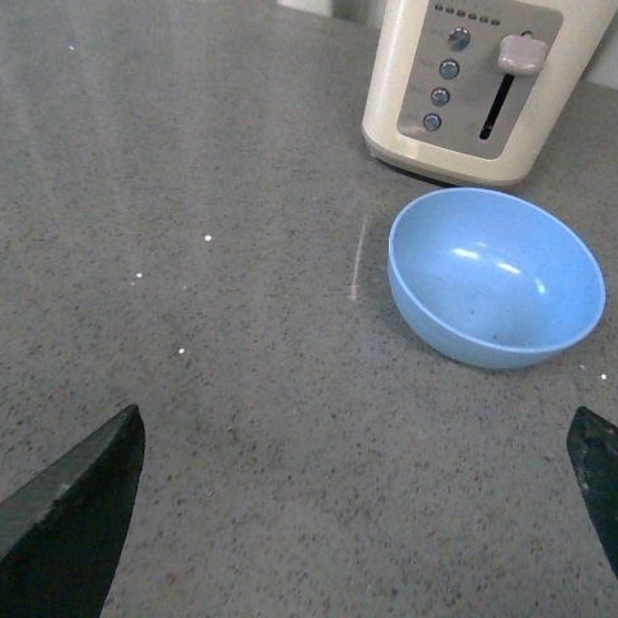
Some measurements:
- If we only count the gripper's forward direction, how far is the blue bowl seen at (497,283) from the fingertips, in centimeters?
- 25 centimeters.
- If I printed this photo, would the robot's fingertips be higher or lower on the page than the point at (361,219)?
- Lower.
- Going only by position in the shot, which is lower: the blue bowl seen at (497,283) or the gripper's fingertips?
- The gripper's fingertips.
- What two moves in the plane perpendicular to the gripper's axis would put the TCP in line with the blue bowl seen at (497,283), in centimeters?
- Right 13 centimeters / down 9 centimeters.
